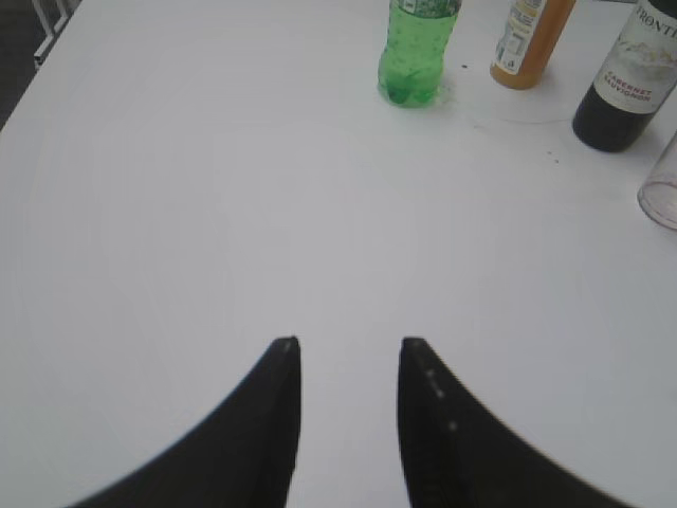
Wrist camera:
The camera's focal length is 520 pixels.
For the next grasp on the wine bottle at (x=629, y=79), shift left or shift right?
right
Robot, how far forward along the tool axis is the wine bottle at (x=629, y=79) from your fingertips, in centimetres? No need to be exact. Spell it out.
thirty-one centimetres
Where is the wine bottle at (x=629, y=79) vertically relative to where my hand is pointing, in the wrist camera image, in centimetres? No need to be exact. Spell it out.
five centimetres up
